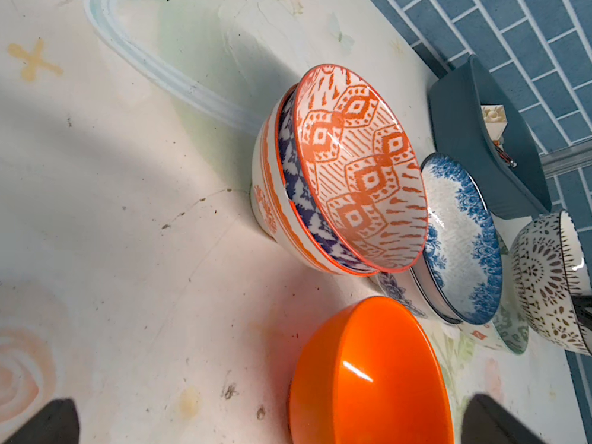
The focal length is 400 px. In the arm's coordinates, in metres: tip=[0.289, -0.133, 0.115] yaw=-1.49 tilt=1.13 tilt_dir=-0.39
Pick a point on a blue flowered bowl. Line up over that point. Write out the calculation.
Blue flowered bowl: pixel (460, 254)
Where the gripper would land: (88, 397)
Offset right in the image ≈ 0.254 m
Offset up in the image ≈ 0.094 m
Image right, in the arm's axes = (cos(yaw), sin(yaw)) = (cos(-1.49), sin(-1.49)) = (0.081, -0.997)
Image up, in the arm's axes = (-sin(yaw), cos(yaw)) = (0.997, 0.081)
Move = offset right * image right + offset up * image up = 0.254 * (0.081, -0.997) + 0.094 * (0.997, 0.081) = (0.114, -0.246) m
New position = tip + move = (0.289, -0.133) + (0.114, -0.246) = (0.403, -0.379) m
Length of the move = sqrt(0.114^2 + (-0.246)^2) = 0.271 m
Lined up to begin with (within 0.02 m)? 0.271 >= 0.02, so no
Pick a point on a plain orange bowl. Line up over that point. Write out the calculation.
Plain orange bowl: pixel (369, 410)
Where the gripper would land: (88, 397)
Offset right in the image ≈ 0.174 m
Offset up in the image ≈ -0.008 m
Image right, in the arm's axes = (cos(yaw), sin(yaw)) = (cos(-1.49), sin(-1.49)) = (0.081, -0.997)
Image up, in the arm's axes = (-sin(yaw), cos(yaw)) = (0.997, 0.081)
Move = offset right * image right + offset up * image up = 0.174 * (0.081, -0.997) + (-0.008) * (0.997, 0.081) = (0.006, -0.174) m
New position = tip + move = (0.289, -0.133) + (0.006, -0.174) = (0.295, -0.307) m
Length of the move = sqrt(0.006^2 + (-0.174)^2) = 0.174 m
Lined up to begin with (within 0.02 m)? 0.174 >= 0.02, so no
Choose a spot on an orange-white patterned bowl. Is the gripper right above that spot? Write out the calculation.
Orange-white patterned bowl: pixel (353, 145)
Where the gripper would land: (88, 397)
Offset right in the image ≈ 0.134 m
Offset up in the image ≈ 0.145 m
Image right, in the arm's axes = (cos(yaw), sin(yaw)) = (cos(-1.49), sin(-1.49)) = (0.081, -0.997)
Image up, in the arm's axes = (-sin(yaw), cos(yaw)) = (0.997, 0.081)
Move = offset right * image right + offset up * image up = 0.134 * (0.081, -0.997) + 0.145 * (0.997, 0.081) = (0.155, -0.122) m
New position = tip + move = (0.289, -0.133) + (0.155, -0.122) = (0.444, -0.255) m
Length of the move = sqrt(0.155^2 + (-0.122)^2) = 0.197 m
Lined up (within 0.02 m)? 0.197 >= 0.02, so no
